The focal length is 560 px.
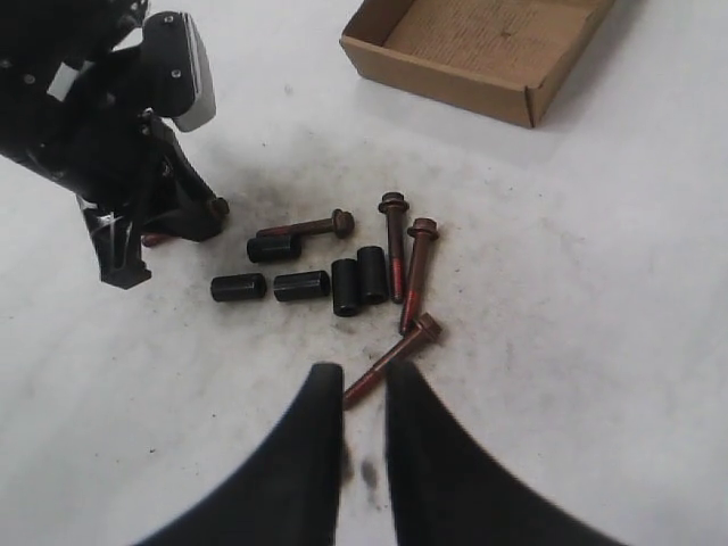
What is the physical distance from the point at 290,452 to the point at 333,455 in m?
0.013

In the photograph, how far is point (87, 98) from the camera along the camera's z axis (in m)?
0.287

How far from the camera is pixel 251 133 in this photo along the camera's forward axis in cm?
45.1

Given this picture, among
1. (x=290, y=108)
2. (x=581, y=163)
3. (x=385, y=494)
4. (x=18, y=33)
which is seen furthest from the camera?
(x=290, y=108)

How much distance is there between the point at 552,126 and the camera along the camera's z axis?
1.185ft

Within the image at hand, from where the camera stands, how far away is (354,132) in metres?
0.415

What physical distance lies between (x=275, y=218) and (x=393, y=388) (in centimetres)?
31.3

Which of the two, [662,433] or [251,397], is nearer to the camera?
[662,433]

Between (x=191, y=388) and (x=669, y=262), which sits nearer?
(x=669, y=262)

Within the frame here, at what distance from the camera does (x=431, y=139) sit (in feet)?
1.278

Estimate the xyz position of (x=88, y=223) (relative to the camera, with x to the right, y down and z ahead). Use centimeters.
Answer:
(-16.1, -1.4, 32.8)

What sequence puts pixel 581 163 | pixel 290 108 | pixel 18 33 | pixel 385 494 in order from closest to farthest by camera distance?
pixel 18 33
pixel 385 494
pixel 581 163
pixel 290 108

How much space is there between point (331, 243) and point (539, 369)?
6.14 inches

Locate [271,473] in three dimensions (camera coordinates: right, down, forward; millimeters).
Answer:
(-13, 30, 75)

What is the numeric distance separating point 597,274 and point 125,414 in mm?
311

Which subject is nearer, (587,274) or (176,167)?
(587,274)

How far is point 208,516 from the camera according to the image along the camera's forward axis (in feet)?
0.212

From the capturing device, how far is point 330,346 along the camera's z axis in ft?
1.136

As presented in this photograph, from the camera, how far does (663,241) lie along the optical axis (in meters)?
0.307

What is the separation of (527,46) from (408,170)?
0.122m

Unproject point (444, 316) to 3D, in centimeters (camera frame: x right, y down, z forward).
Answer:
(4.7, 4.1, 33.0)

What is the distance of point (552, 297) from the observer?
1.029ft

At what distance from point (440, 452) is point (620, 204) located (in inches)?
11.16
